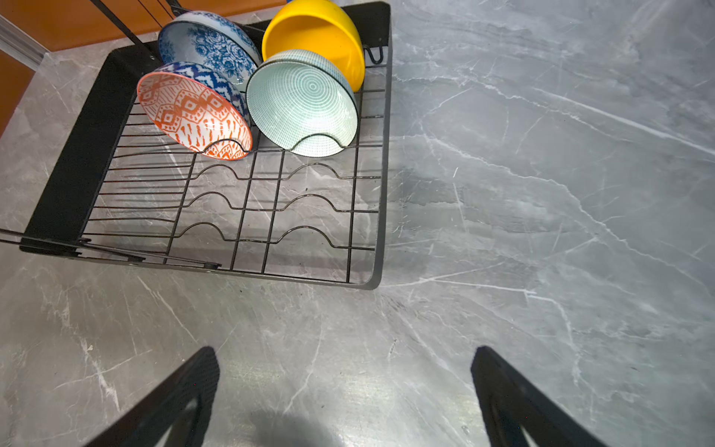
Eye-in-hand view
**Assuming the floral bowl @ 217,43 stays put, should the diamond bowl @ 194,112 be carried down or up in the picture to reach it?
a: down
b: up**
b

**Left or right: which lateral move takes the gripper toward the floral bowl @ 217,43?
a: right
b: left**
b

**From the camera's view, is the gripper positioned to the right of the diamond bowl @ 194,112?
a: Yes
b: No**
a

